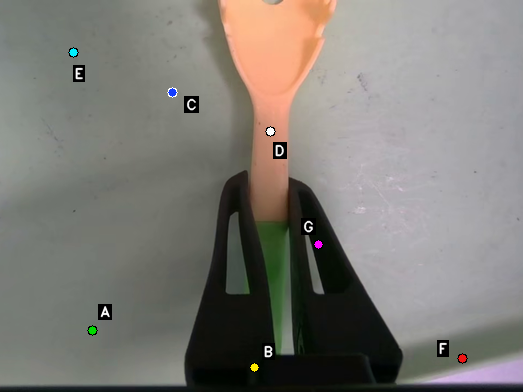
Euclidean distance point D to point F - 5 inches
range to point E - 5 inches
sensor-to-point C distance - 5 inches
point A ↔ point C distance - 4 inches
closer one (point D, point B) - Point B
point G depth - 4 inches
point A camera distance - 5 inches
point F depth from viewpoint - 6 inches
